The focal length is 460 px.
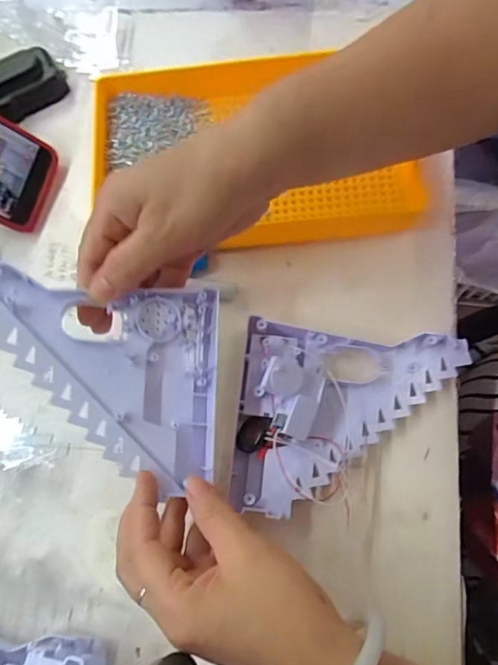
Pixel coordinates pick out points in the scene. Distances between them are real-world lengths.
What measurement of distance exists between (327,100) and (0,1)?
387 millimetres

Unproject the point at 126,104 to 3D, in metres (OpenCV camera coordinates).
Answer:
(-0.100, -0.184, 0.407)

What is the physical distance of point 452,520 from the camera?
0.30 meters

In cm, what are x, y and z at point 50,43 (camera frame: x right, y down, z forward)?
(-18.0, -25.8, 45.8)

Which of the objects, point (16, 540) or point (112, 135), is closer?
point (16, 540)

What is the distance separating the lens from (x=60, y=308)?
286 millimetres

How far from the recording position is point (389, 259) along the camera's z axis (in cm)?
37.1

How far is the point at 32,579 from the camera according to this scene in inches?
12.11

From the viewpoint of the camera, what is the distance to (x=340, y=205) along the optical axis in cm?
37.9

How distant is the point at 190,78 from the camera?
402mm

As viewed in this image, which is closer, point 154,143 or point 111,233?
point 111,233

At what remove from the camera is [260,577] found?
21.4 cm

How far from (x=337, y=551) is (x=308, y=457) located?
6.5 centimetres

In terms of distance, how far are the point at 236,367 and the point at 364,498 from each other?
0.454 ft

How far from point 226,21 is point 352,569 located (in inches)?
18.93

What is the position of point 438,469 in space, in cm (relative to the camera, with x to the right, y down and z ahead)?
(13.3, 9.8, 31.5)

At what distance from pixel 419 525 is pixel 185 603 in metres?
0.17

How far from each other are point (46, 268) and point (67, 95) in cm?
16.9

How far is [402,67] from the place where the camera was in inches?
10.53

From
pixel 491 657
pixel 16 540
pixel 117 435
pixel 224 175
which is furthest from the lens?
pixel 491 657

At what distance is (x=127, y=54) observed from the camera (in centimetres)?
45.0

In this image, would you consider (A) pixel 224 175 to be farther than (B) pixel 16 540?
No

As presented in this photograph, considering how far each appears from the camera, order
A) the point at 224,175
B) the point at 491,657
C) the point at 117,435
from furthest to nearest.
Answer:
1. the point at 491,657
2. the point at 117,435
3. the point at 224,175
